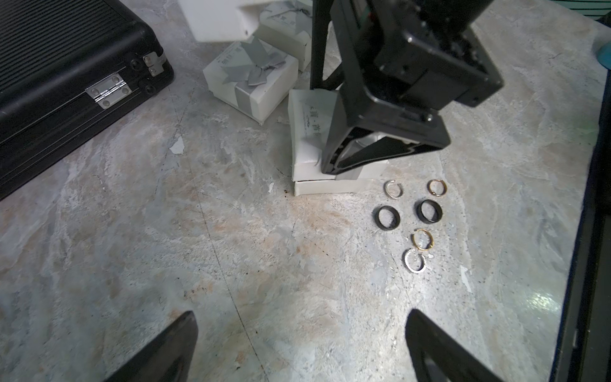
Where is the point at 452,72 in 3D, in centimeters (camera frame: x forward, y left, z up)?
(7.9, -5.6, 4.2)

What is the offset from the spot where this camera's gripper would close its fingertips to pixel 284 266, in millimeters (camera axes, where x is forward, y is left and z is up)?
(103, 16, -11)

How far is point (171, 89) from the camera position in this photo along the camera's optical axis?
0.26 m

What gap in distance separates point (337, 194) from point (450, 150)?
14.7cm

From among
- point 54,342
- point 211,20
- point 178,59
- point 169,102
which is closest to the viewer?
point 211,20

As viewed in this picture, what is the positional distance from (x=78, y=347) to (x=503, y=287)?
0.37 m

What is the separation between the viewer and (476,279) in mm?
202

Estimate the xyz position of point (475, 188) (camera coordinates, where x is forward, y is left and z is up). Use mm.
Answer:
(235, -191, 6)

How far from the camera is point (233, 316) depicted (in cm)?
18.2

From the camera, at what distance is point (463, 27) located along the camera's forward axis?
3.42 inches

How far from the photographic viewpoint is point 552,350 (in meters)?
0.18

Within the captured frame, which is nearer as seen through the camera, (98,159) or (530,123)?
(98,159)

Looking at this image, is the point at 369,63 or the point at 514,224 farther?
the point at 514,224

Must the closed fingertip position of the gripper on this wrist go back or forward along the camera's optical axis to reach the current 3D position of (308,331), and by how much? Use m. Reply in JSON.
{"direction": "forward", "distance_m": 0.085}

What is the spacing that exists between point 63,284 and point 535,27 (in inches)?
26.34

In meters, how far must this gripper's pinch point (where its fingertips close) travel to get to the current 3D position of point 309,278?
0.10

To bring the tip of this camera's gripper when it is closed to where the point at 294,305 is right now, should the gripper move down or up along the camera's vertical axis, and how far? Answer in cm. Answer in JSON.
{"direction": "down", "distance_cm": 4.0}

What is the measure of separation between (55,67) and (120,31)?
0.204 ft

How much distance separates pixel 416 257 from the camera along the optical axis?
20.6 cm

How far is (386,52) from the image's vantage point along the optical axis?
75 millimetres

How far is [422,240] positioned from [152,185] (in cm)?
27.7

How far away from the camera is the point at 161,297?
7.29 inches

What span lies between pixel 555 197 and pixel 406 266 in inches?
7.64

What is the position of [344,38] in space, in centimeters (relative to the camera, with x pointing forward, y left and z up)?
(9.8, -2.0, 6.7)

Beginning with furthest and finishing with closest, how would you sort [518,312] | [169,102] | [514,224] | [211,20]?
[169,102]
[514,224]
[518,312]
[211,20]

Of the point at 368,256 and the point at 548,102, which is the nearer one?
the point at 368,256

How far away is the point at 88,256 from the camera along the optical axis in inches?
7.66
